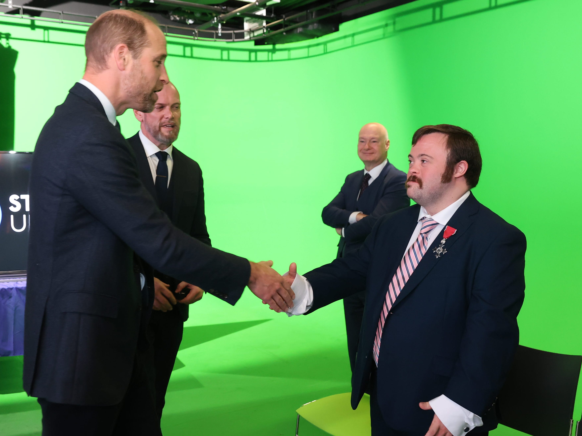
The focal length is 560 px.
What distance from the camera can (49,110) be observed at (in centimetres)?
595

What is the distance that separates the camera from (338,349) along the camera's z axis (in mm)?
5221

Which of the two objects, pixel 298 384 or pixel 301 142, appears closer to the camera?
pixel 298 384

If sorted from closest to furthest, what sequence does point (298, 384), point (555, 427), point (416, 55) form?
1. point (555, 427)
2. point (298, 384)
3. point (416, 55)

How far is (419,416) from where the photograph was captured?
185 cm

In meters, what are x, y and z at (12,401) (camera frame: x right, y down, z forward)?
(-1.91, 1.25, 3.83)

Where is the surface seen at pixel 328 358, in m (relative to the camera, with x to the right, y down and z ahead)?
(0.33, 1.24, 4.95)

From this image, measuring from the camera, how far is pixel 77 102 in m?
1.56

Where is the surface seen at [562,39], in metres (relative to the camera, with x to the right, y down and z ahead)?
(1.97, -1.29, 4.13)

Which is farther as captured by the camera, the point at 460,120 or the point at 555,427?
the point at 460,120

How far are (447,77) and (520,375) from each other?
3273 mm

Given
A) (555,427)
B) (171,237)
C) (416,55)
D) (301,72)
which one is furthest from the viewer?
(301,72)

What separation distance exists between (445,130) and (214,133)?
503 centimetres

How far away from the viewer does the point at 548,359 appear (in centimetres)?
229

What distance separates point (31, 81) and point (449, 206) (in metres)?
5.22

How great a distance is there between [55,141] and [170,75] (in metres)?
5.38

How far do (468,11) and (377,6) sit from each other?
1301 millimetres

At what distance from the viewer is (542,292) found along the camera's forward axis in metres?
4.35

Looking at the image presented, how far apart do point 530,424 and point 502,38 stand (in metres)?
3.26

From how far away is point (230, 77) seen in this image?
688cm

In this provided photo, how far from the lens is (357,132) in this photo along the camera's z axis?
6.08 m

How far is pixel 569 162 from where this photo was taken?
412 cm
